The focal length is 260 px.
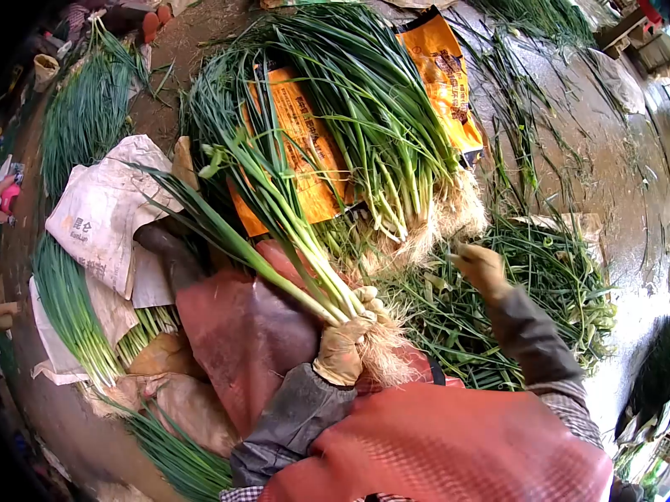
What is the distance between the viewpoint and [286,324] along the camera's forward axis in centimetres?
36.2

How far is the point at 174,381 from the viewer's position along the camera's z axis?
24.35 inches

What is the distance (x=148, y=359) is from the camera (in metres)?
0.619

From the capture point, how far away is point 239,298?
385mm

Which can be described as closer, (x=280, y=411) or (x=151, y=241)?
(x=280, y=411)

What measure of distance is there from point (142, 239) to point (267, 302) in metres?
0.516

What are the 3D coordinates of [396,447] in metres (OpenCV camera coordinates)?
(0.061, 0.213, 0.213)

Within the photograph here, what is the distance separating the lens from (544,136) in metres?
0.724

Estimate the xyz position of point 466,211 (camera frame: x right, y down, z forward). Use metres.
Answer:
(0.327, -0.100, 0.583)

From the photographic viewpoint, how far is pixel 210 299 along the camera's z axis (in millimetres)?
455

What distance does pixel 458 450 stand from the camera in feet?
0.559

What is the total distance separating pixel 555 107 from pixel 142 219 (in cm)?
167.6

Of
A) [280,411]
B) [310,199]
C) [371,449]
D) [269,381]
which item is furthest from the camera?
[310,199]

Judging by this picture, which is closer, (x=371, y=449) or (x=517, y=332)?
(x=371, y=449)

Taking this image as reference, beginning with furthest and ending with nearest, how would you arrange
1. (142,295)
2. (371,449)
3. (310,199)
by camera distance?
(142,295) > (310,199) > (371,449)

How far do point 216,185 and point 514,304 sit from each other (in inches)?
28.15

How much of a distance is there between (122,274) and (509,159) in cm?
132.1

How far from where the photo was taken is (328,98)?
53.6 centimetres

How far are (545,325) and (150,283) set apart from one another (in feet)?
3.375

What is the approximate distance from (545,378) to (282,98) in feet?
2.608

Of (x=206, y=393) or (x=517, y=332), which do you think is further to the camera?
(x=206, y=393)

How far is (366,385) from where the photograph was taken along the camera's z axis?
0.369 m

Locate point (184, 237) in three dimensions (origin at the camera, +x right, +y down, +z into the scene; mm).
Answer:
(-459, -41, 689)
